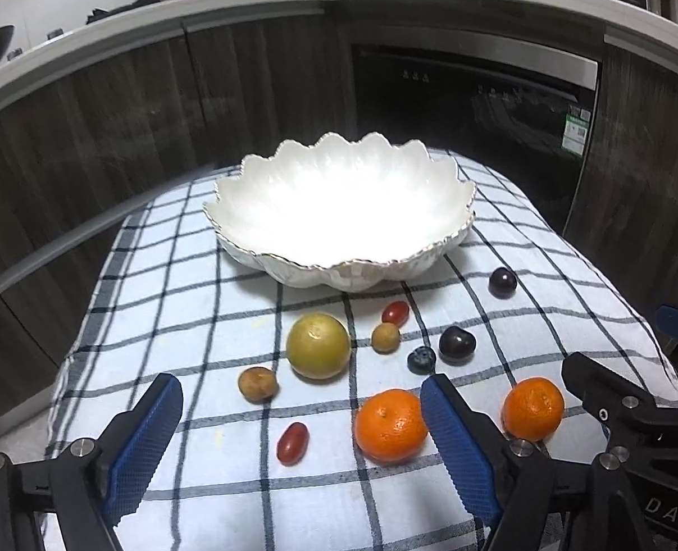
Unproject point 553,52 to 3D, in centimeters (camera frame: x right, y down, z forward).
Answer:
(37.3, -37.1, 40.6)

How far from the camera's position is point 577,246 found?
560 mm

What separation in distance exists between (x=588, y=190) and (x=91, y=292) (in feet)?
3.438

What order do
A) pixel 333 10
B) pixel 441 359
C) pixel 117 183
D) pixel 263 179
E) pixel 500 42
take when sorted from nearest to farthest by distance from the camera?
pixel 441 359
pixel 263 179
pixel 500 42
pixel 117 183
pixel 333 10

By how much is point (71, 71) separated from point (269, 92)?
1.480ft

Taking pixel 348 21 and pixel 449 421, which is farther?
pixel 348 21

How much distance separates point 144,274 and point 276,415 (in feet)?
0.791

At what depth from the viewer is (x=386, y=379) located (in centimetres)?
25.1

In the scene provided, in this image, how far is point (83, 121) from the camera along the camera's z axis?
47.5cm

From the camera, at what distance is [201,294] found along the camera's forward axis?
1.080 feet

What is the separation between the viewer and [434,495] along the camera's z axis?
0.178m

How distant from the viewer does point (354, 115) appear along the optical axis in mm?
873

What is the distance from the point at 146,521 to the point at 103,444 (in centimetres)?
17.0

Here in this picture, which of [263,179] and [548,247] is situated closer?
[548,247]

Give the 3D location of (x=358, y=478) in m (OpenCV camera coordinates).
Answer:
(0.015, 0.128, 0.192)

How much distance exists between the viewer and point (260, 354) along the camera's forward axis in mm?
273

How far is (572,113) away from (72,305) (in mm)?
1088

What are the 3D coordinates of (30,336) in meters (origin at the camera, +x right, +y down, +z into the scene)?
(-0.722, 0.142, 0.563)

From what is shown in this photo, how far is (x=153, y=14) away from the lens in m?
0.435

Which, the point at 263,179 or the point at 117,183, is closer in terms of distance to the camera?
the point at 263,179

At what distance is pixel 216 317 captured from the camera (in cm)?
30.6

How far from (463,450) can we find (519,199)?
0.462 meters

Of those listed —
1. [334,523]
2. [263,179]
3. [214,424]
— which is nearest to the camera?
[334,523]
